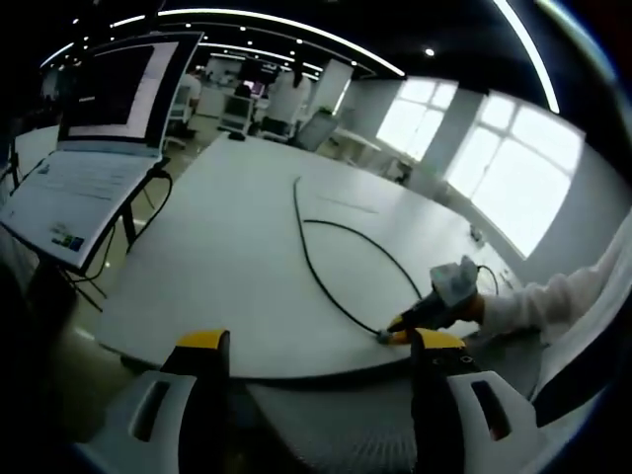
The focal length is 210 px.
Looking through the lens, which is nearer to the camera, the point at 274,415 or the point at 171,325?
the point at 274,415

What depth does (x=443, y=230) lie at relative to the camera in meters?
1.100

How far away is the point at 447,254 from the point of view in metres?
0.826

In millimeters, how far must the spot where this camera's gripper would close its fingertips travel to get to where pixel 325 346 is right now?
218

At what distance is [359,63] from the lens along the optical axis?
3703 millimetres

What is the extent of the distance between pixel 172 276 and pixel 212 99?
5.065m

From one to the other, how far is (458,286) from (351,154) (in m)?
4.020

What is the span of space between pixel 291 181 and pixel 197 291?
55.7 centimetres

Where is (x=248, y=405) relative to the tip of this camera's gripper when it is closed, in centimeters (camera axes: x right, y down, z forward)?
(-9.0, 14.4, 7.0)

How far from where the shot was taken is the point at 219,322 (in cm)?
26.4

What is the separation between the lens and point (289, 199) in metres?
0.628

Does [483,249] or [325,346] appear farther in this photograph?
[483,249]

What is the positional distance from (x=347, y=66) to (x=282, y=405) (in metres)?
6.164

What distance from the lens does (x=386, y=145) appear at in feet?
12.600

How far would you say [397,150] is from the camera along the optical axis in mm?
3539

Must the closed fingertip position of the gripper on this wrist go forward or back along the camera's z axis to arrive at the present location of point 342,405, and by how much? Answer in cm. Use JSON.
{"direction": "forward", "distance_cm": 11.2}

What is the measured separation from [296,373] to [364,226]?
526mm

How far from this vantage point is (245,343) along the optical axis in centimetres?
25.7

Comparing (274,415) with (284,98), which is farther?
(284,98)

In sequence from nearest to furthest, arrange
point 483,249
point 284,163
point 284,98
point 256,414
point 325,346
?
point 256,414, point 325,346, point 284,163, point 483,249, point 284,98

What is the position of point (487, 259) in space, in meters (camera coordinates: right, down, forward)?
(1.197, 0.140, 1.131)

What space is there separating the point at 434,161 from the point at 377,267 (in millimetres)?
3032

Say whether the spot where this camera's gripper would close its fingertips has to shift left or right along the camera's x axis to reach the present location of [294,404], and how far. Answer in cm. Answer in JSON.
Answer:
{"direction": "left", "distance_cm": 3.5}

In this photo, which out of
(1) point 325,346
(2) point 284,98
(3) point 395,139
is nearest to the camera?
(1) point 325,346

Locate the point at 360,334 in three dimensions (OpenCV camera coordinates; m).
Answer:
(0.075, 0.171, 0.345)

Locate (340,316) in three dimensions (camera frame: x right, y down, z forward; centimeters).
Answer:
(3.8, 14.0, 36.2)

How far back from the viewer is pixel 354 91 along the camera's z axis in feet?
16.117
